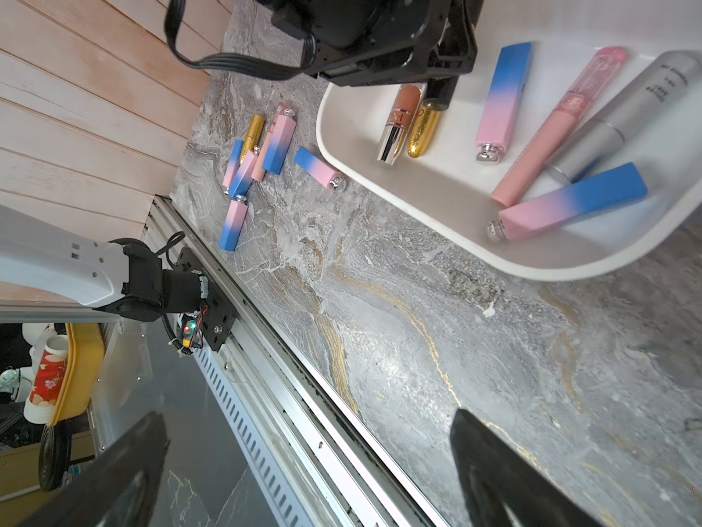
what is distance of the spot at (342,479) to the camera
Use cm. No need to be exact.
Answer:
29
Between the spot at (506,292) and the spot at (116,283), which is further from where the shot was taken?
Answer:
spot at (116,283)
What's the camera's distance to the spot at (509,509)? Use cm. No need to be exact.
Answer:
8
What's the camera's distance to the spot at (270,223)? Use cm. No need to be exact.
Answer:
40
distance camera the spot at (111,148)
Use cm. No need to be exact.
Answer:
52
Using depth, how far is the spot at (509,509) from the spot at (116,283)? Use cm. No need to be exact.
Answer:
37
